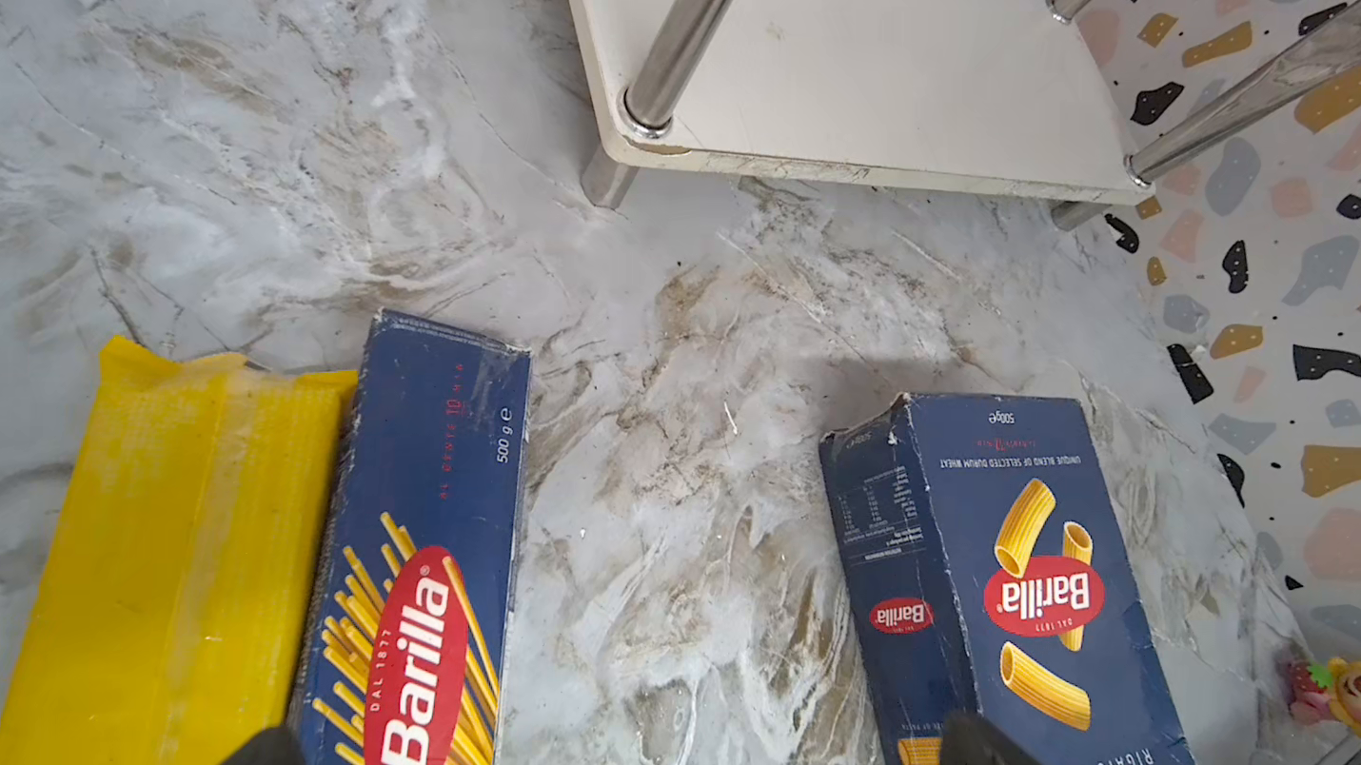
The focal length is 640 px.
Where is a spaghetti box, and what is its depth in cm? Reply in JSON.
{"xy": [977, 533], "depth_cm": 31.3}
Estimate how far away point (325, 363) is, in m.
0.288
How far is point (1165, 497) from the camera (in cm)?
50.3
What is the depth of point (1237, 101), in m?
0.457
